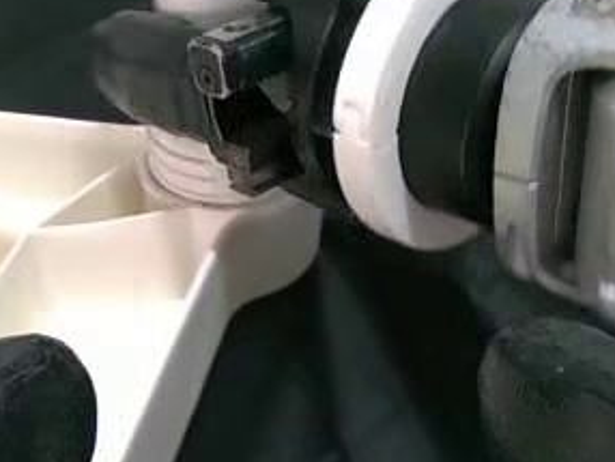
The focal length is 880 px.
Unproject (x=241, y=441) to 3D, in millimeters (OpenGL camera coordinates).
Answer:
(-17, -56, -234)

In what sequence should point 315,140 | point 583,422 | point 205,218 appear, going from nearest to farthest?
point 583,422
point 315,140
point 205,218

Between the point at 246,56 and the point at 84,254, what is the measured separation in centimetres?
8.1

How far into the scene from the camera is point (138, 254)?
0.752 ft

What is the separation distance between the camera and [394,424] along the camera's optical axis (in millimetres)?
240

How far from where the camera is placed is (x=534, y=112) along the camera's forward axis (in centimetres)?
13.8

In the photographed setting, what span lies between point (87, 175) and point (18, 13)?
158mm

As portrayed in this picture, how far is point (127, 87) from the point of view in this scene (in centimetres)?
20.6

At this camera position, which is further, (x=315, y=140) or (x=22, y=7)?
(x=22, y=7)

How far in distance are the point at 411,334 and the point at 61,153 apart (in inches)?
4.41

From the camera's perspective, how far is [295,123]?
7.32 inches

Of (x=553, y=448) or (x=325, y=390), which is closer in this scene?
(x=553, y=448)

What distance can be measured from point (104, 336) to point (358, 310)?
0.079 metres

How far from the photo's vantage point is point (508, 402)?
0.092 metres

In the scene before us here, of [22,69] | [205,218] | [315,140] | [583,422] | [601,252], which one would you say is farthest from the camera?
[22,69]

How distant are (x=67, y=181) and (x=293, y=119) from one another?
88 mm

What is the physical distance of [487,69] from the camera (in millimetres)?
150

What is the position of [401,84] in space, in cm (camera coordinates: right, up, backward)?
(1.6, 2.5, -16.0)

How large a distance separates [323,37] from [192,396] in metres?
0.099

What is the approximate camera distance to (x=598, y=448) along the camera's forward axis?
0.076 metres

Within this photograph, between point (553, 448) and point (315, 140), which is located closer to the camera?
point (553, 448)

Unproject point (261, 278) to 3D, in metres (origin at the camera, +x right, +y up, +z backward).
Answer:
(-0.013, -0.014, -0.253)

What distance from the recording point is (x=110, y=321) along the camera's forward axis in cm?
22.9
